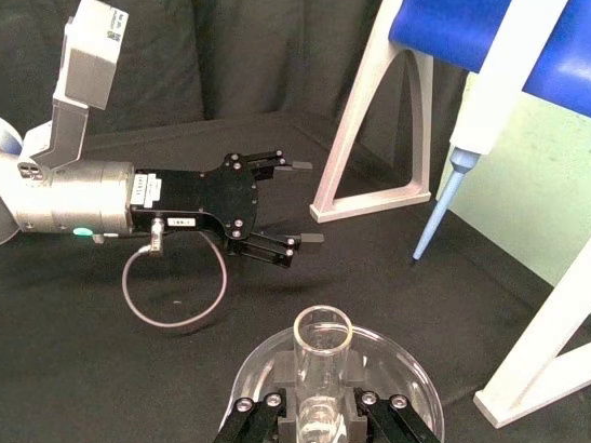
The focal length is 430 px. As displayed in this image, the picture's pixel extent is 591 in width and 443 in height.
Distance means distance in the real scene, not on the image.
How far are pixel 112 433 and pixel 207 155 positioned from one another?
1.444ft

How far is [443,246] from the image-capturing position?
488 mm

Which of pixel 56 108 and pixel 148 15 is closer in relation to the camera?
pixel 56 108

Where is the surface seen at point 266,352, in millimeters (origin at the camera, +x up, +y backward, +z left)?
(-65, -208, 14)

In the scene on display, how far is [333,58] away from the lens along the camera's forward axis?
762 millimetres

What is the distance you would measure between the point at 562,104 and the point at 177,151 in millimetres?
520

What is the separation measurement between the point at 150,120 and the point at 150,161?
121 mm

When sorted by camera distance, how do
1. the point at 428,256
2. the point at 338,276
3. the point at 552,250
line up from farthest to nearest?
the point at 552,250 > the point at 428,256 > the point at 338,276

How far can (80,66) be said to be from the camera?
0.212 meters

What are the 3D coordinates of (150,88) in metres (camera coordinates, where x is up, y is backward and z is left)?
(0.214, -0.680, 0.232)

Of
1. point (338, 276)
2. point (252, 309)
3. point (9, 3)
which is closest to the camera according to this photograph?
point (252, 309)

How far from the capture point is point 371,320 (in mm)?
391

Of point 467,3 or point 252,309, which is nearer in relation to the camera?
point 467,3

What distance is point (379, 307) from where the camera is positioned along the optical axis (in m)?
0.405

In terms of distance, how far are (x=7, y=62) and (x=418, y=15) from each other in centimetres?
56.4

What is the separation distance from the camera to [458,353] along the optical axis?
36.6 centimetres

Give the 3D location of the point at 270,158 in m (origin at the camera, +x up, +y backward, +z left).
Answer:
(0.055, -0.374, 0.022)

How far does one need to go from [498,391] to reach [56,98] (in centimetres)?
34.5

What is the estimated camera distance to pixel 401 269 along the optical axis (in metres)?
0.452

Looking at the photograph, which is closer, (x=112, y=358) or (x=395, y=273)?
(x=112, y=358)

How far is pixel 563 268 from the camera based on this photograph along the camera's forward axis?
74.3cm

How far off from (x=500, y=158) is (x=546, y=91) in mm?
572

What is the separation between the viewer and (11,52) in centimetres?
59.2
